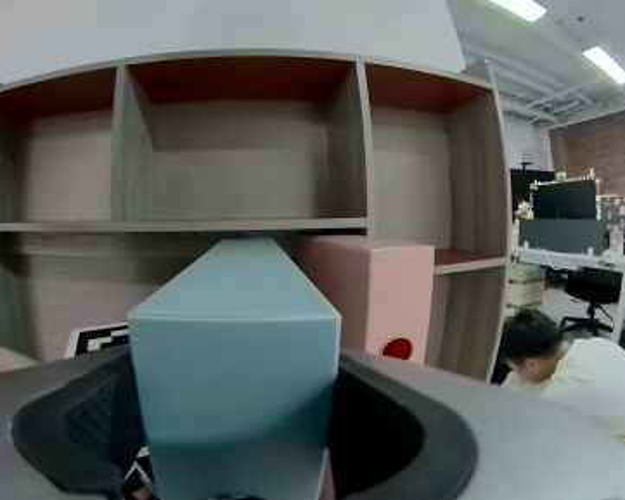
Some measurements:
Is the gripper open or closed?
It looks partly open, with its jaws apart on either side of a light blue box.
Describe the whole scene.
A light blue box is between the dark jaws of a gripper, in front of a wooden shelf unit with mostly empty compartments. A pink box with a red circle is just behind it. On the right is an office area with a desk, a monitor, a black chair and a dark-haired person in a pale top who is bending forward.
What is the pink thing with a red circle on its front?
It is a pink box, which looks like a box file or magazine holder.
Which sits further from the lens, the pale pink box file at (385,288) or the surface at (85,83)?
The surface at (85,83), I'd say.
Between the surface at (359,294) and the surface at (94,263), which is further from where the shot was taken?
The surface at (94,263) is deeper.
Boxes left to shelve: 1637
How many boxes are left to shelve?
1637 boxes
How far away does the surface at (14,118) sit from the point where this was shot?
I'd estimate 24.1 centimeters.
